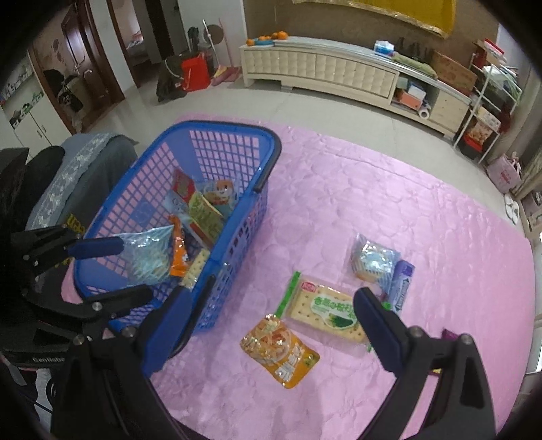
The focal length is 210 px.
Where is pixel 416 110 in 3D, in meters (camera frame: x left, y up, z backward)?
(-0.980, 0.811, -0.986)

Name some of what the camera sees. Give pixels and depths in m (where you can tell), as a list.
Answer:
- purple stick pack (401, 284): 0.228 m
- clear-wrapped round cake (372, 261)
- orange packet (282, 352): 0.210 m
- green cracker pack (325, 308): 0.229 m
- light blue packet (146, 257): 0.216 m
- blue basket (236, 126): 0.222 m

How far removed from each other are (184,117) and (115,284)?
461 mm

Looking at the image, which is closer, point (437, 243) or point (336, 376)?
point (336, 376)

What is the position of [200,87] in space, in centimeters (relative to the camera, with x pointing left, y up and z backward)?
(62.3, 121.2, -140.1)

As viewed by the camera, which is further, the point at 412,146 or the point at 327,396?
the point at 412,146

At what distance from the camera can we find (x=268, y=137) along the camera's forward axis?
0.691 ft

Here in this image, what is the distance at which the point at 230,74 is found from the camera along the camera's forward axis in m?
1.469

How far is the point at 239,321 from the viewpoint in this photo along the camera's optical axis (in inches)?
9.41

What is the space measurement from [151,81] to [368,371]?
3.132 metres

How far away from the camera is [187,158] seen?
0.280 meters

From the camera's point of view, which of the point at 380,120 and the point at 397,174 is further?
the point at 380,120

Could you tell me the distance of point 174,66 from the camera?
1.140 metres

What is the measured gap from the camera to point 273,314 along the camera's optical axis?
0.239m

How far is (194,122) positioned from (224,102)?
128.0 cm

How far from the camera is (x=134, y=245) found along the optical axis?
0.206 metres

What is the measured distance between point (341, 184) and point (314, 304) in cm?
20.2

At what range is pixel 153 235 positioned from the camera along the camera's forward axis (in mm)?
237
